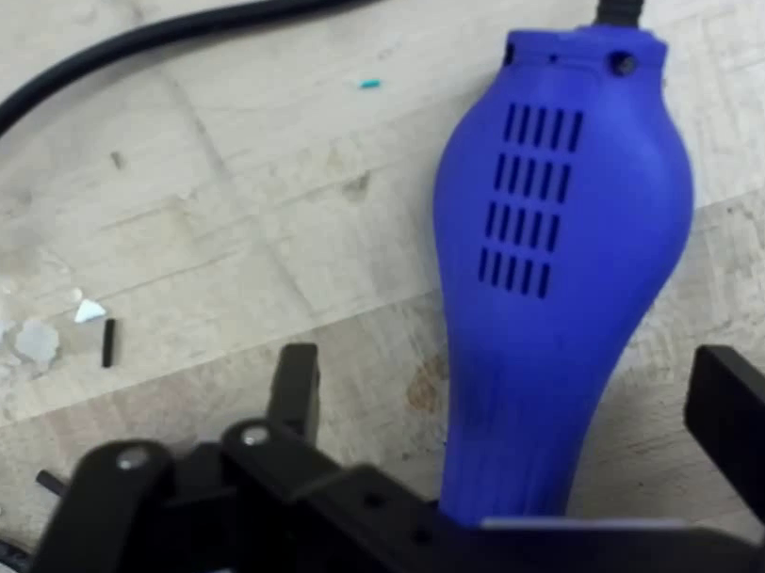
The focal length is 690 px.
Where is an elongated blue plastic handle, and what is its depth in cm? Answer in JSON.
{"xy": [562, 185], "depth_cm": 13.7}
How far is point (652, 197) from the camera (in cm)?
13.4
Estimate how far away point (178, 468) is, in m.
0.11
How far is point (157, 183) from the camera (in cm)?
17.8
